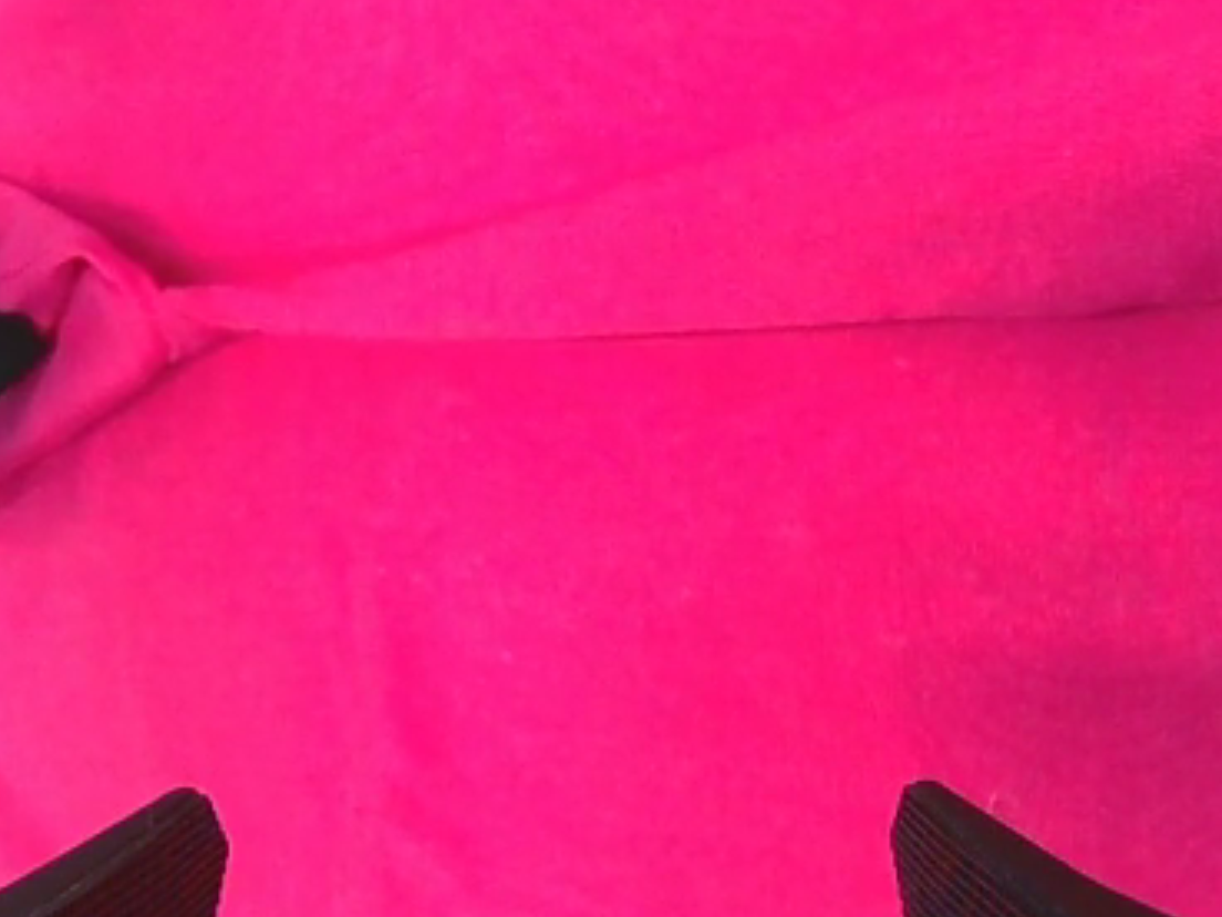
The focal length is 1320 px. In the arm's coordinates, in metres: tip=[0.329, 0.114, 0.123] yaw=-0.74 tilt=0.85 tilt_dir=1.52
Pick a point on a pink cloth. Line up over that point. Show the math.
Pink cloth: at (728, 337)
Going straight down, the gripper lands at: (921, 625)
Error right in the image ≈ -0.038 m
Error up in the image ≈ 0.049 m
Image right, in the arm's axes = (cos(yaw), sin(yaw)) = (cos(-0.74), sin(-0.74)) = (0.738, -0.674)
Image up, in the arm's axes = (-sin(yaw), cos(yaw)) = (0.674, 0.738)
Move = error right × image right + error up × image up = -0.038 × (0.738, -0.674) + 0.049 × (0.674, 0.738) = (0.005, 0.062) m
Target = tip + move = (0.329, 0.114) + (0.005, 0.062) = (0.334, 0.176) m
Length of the move = √(0.005² + 0.062²) = 0.062 m
Lined up before moving (within 0.02 m)? 0.062 ≥ 0.02, so no
